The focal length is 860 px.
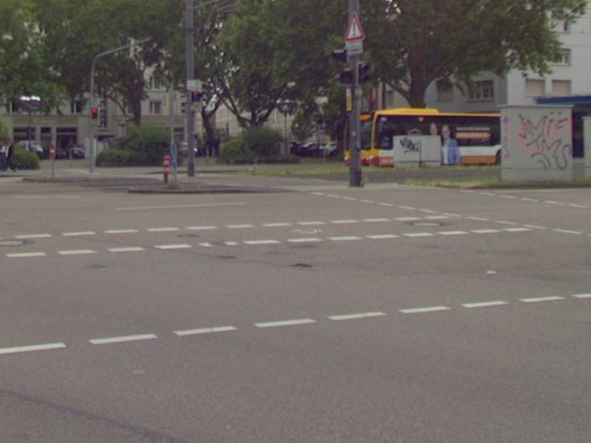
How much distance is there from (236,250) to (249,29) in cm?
4600

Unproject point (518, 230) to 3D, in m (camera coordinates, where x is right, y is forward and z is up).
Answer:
(3.74, 15.37, -0.11)

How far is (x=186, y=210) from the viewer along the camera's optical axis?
18121 millimetres

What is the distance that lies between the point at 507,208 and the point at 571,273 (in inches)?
352

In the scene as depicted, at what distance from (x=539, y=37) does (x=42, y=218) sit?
4315 cm

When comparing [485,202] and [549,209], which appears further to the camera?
[485,202]

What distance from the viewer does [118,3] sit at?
7303 centimetres

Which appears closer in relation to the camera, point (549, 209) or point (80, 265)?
point (80, 265)

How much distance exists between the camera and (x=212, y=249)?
1212 centimetres

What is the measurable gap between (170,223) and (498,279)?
7.05m

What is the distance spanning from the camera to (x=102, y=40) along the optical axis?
71.7m

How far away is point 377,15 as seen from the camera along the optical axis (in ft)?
172

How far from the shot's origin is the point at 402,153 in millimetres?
37511

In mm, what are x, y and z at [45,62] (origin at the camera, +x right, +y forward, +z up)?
(-21978, 72442, 13481)

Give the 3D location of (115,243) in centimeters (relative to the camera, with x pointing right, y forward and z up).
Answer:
(-261, 1229, -31)

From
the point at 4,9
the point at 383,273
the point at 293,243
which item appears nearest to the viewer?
the point at 383,273

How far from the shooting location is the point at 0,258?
10.7 metres

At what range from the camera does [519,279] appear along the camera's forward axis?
10267 mm

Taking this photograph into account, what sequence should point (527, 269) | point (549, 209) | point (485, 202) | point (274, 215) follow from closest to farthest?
point (527, 269) → point (274, 215) → point (549, 209) → point (485, 202)

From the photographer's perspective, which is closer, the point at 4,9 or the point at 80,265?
the point at 80,265

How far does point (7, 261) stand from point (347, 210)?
9281 millimetres

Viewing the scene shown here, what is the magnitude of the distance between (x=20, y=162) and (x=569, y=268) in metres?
36.9

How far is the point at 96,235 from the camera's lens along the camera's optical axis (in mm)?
13353
